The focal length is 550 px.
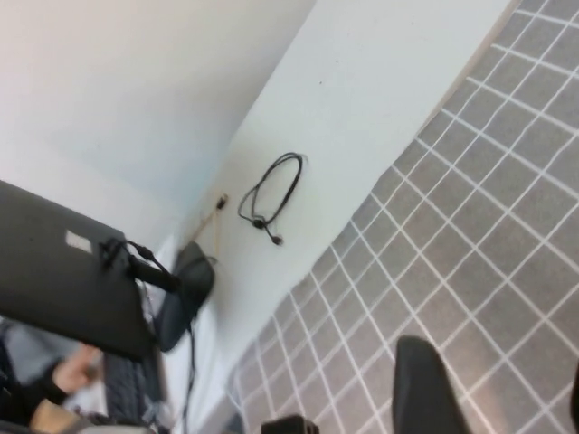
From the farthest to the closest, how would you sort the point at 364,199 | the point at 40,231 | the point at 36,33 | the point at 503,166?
the point at 36,33 → the point at 40,231 → the point at 364,199 → the point at 503,166

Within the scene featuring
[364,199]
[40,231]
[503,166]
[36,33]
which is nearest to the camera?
[503,166]

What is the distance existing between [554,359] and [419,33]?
0.45 m

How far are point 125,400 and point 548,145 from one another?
0.78 meters

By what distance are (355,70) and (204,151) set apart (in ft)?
2.24

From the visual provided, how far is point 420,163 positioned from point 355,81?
250 mm

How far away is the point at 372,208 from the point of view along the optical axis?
59.8 centimetres

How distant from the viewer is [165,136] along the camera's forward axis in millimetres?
1350

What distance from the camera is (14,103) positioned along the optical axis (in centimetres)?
124.5

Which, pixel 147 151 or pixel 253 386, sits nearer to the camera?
pixel 253 386

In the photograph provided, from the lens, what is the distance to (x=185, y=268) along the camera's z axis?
97.8 centimetres

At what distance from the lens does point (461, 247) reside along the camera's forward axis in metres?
0.46

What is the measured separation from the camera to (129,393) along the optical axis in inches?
36.70

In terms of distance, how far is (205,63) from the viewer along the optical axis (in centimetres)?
125.8

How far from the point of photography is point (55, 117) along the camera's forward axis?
1281 mm

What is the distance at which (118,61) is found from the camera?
1.23 meters

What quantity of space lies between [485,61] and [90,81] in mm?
966

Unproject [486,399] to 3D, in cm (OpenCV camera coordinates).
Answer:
(13.7, 11.7, 38.2)

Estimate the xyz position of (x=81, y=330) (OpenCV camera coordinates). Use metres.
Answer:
(-0.257, 0.127, 0.691)

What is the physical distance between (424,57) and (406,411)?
0.61 metres

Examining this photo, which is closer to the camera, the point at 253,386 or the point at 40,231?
the point at 253,386

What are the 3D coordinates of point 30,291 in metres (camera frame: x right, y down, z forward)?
(-0.321, 0.078, 0.692)
